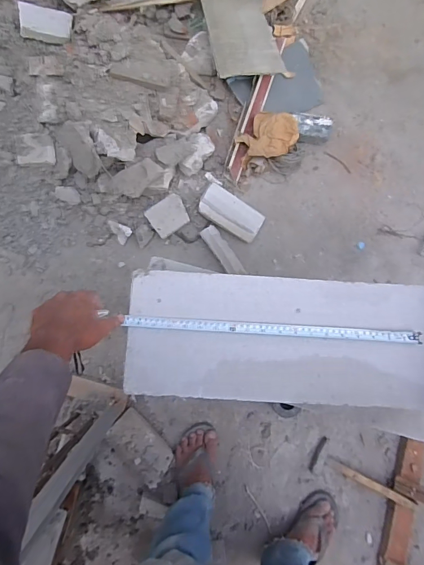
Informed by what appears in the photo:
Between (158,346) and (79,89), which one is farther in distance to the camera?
(79,89)

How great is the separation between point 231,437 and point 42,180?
90.9 centimetres

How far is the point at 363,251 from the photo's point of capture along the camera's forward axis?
3.790 feet

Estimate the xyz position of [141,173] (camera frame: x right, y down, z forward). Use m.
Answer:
(-0.203, -0.313, 1.021)

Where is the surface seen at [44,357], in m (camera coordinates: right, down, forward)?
(-0.190, 0.083, 0.426)

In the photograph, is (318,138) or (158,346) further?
(318,138)

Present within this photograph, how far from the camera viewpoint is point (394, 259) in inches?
45.35

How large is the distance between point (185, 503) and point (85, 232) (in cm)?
78.0

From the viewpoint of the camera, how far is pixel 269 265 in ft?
3.730

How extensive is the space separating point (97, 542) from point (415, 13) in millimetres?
1839

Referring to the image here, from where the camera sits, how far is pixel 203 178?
3.702 feet

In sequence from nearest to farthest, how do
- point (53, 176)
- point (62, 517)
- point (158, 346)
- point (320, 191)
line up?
point (158, 346) < point (62, 517) < point (53, 176) < point (320, 191)

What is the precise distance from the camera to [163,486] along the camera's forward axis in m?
1.077

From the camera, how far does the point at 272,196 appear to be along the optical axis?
1.120 m

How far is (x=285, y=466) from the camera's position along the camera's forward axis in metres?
1.104

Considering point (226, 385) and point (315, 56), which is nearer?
point (226, 385)

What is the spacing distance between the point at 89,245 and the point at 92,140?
31.6 centimetres

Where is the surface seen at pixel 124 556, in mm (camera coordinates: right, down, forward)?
(-240, 735, 1086)

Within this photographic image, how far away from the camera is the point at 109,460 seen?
3.592 feet

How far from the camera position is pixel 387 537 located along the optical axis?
1.082 m

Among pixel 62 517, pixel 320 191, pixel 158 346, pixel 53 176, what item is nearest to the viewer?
pixel 158 346

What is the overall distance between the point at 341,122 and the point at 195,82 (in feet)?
1.568

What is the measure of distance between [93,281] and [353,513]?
982mm
